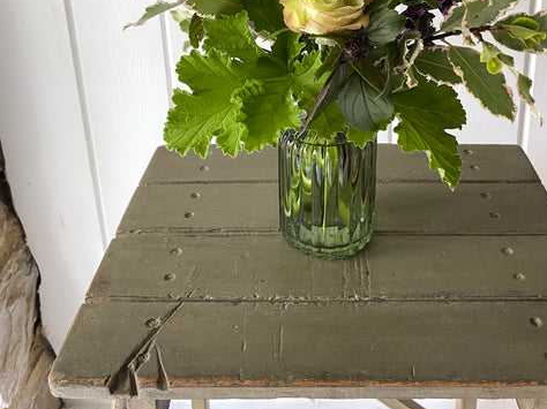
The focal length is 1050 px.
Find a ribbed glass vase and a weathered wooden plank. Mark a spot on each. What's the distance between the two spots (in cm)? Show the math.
Ribbed glass vase: pixel (326, 194), depth ≈ 81.9 cm
Weathered wooden plank: pixel (344, 278), depth ≈ 82.4 cm
Offset in the image plane ≈ 6.8 cm
Depth offset = 82.4 - 81.9 = 0.5 cm
Distance = √(offset in the image plane² + depth offset²) = √(6.8² + 0.5²) = 6.8 cm
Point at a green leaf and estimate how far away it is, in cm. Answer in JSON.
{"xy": [431, 126], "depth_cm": 75.3}
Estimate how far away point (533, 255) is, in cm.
85.4
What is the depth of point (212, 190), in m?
0.948
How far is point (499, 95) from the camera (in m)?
0.719
